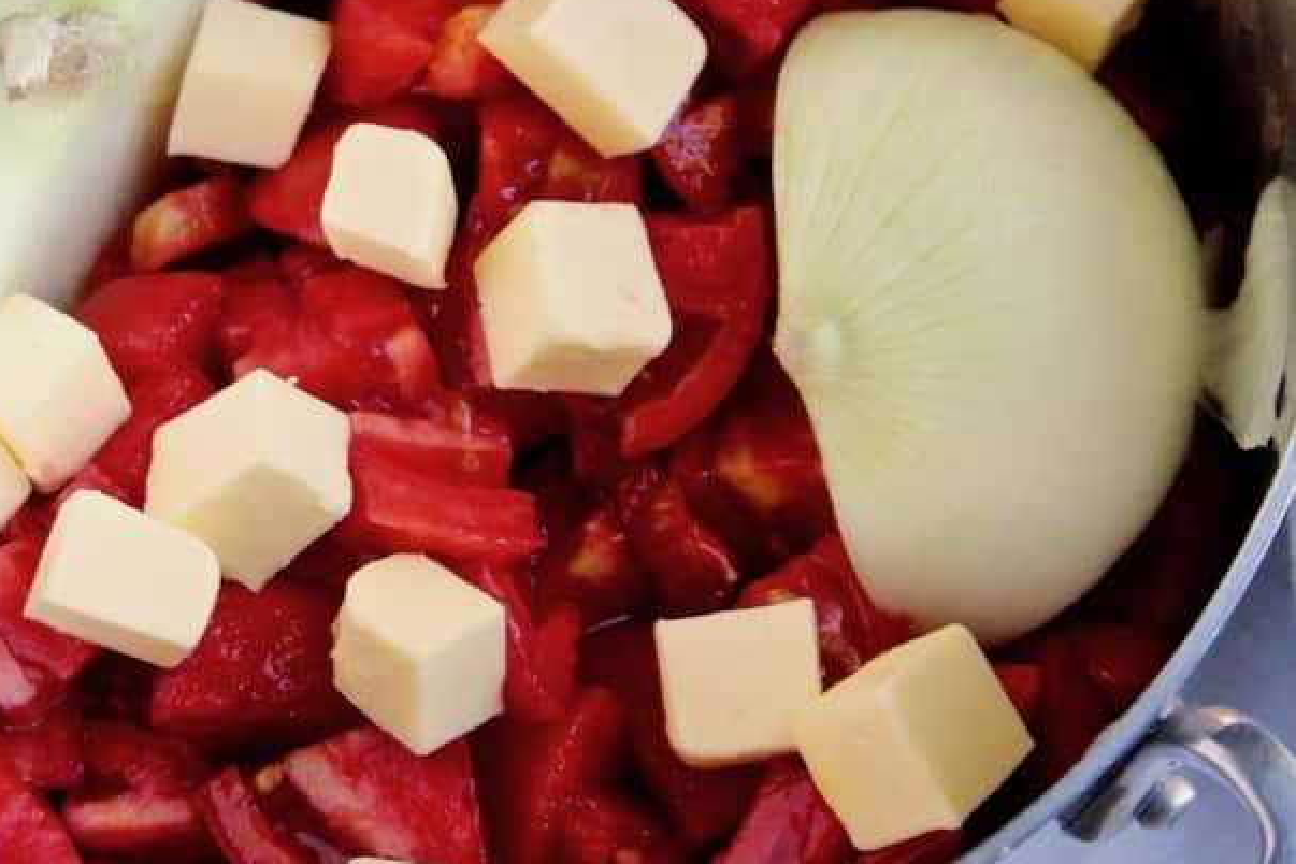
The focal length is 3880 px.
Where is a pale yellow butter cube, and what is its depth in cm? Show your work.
Location: (912, 740)
Edges: (826, 798), (998, 680)
Apparent size = √((998 − 826)² + (798 − 680)²) = 209 px
Real size ≈ 2.6 cm
Distance from the camera = focal length × real size / apparent size = 3880 × 2.6 / 209 = 48.3 cm
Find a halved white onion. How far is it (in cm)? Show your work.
Location: (978, 310)
Edges: (916, 9), (1039, 622)
Apparent size = √((1039 − 916)² + (622 − 9)²) = 625 px
Real size ≈ 8.3 cm
Distance from the camera = focal length × real size / apparent size = 3880 × 8.3 / 625 = 51.5 cm
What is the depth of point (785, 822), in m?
0.504
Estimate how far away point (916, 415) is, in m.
0.511
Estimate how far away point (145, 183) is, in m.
0.555
